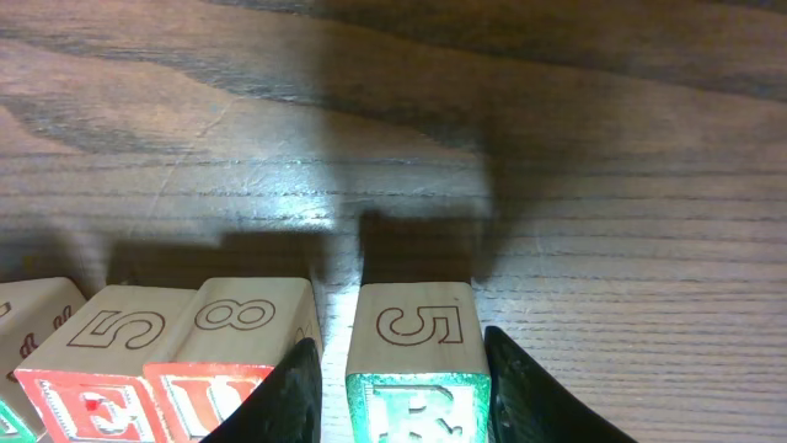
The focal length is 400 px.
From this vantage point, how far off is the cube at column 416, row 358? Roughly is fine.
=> 83 mm
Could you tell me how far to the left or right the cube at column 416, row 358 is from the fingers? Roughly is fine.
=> 6 mm right
